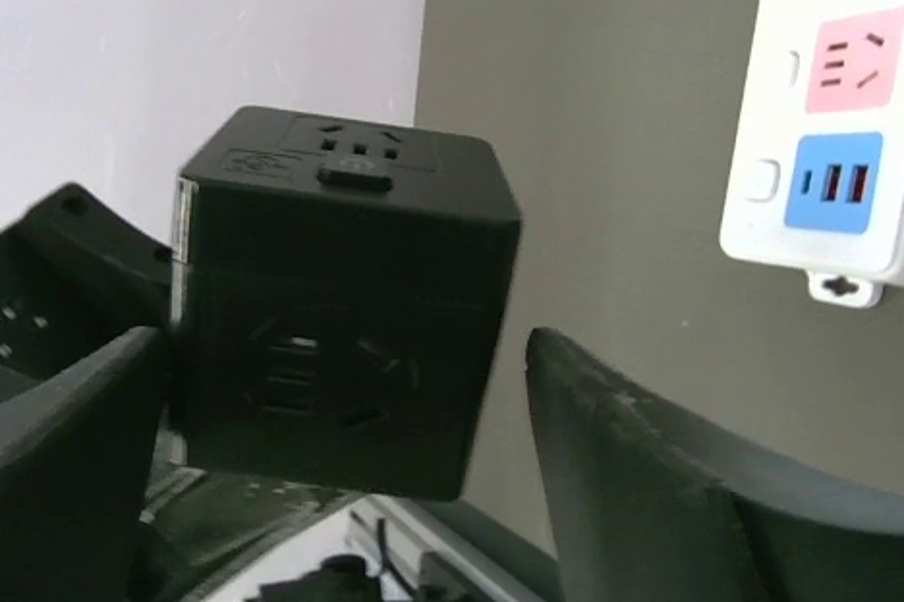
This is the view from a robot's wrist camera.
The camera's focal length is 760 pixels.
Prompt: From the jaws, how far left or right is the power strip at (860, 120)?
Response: 0.172 m right

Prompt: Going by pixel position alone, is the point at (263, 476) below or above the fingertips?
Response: below

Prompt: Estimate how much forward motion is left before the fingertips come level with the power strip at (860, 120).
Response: 0.114 m

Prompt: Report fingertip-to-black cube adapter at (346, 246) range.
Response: 0.031 m

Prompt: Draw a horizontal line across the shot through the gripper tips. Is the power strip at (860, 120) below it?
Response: no

